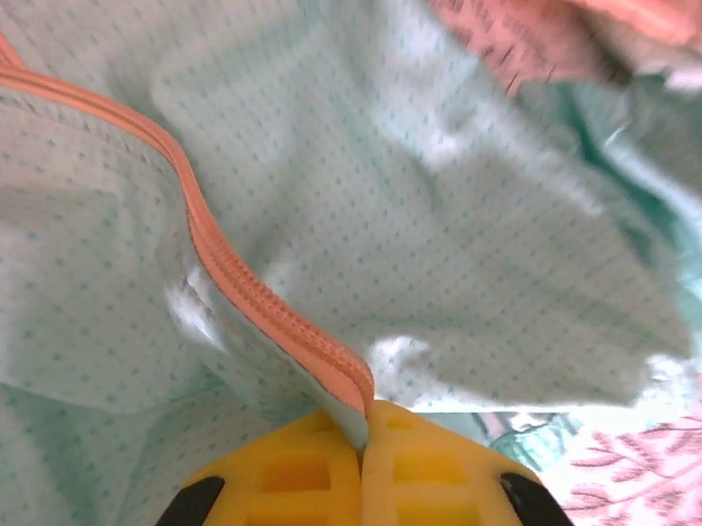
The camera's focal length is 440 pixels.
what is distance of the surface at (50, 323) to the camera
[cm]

12.3 centimeters.

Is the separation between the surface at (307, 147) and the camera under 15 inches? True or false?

True.

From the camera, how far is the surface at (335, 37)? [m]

0.174 meters.

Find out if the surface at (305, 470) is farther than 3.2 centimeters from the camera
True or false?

True.

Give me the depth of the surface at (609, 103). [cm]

17.2 centimeters.

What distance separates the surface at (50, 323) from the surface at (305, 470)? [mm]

94 millimeters.

